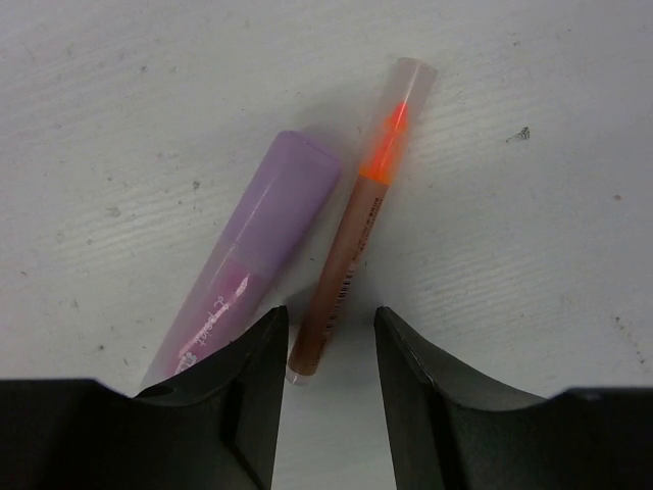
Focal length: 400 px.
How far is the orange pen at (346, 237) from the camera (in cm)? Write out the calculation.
Physical size: about 12.4 cm
Edges: (289, 380), (419, 60)
Size in pixels = sqrt((419 - 289)^2 + (380 - 60)^2) = 345 px
Depth = focal length * physical size / size in pixels = 400 * 12.4 / 345 = 14.4 cm
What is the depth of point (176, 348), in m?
0.154
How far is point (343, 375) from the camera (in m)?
0.158
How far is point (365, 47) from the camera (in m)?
0.130
